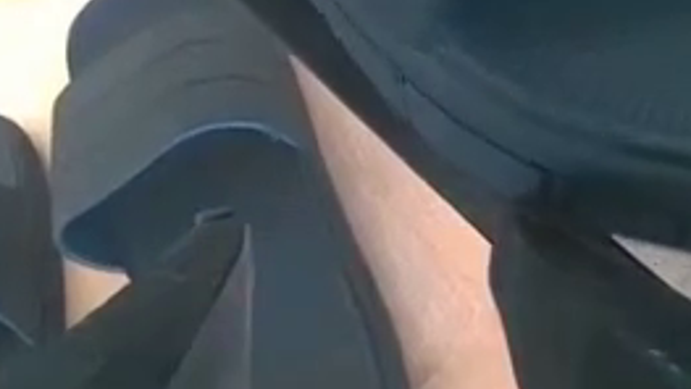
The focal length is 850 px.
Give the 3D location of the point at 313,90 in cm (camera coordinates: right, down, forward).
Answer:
(-1.4, -4.5, 36.3)

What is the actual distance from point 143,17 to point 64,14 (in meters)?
0.116

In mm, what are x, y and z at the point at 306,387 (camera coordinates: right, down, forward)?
(-14, 66, 303)

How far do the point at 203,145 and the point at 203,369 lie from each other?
272 mm

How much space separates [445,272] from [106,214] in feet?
0.442

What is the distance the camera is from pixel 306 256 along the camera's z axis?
317mm

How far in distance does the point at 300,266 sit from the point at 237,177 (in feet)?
0.151

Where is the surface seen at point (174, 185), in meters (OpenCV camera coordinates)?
(-0.069, -0.004, 0.341)

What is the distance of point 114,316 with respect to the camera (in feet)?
0.236

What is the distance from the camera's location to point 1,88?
0.476 m

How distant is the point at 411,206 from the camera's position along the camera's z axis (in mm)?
330

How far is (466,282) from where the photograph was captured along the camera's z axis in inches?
12.30

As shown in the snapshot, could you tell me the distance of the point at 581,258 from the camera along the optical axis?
89mm

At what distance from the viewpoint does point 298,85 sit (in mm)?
364

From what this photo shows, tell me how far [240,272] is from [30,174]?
1.250 feet

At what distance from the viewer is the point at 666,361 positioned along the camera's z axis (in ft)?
0.226

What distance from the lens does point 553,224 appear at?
0.323ft
